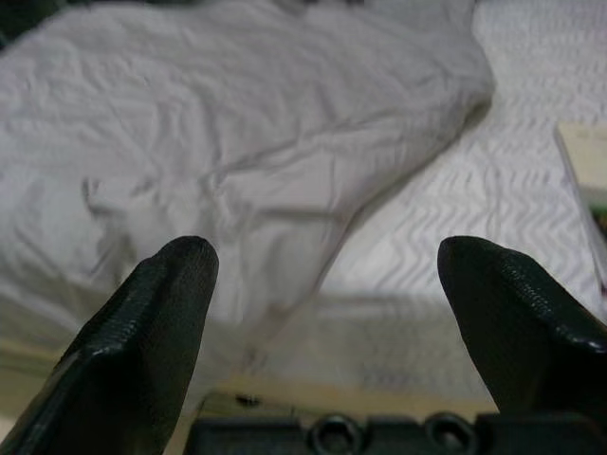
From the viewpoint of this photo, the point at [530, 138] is 53.1 cm away.
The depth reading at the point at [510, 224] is 42.7 cm.
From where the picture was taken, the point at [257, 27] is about 95.7 cm away.
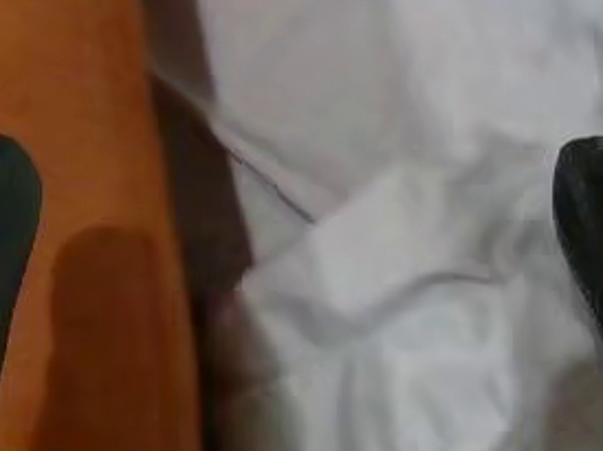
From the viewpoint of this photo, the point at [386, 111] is 18.3 cm away.
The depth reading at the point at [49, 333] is 14.1 cm.
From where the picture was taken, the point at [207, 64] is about 20.7 cm away.
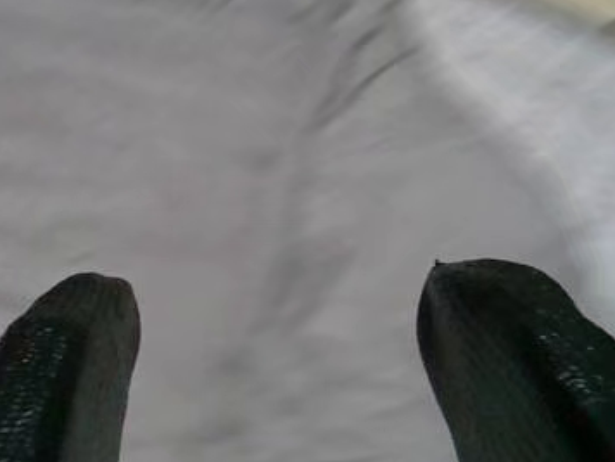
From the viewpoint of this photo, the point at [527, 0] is 65.6 cm away.
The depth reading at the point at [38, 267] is 39.2 cm.
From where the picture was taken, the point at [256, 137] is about 47.6 cm away.
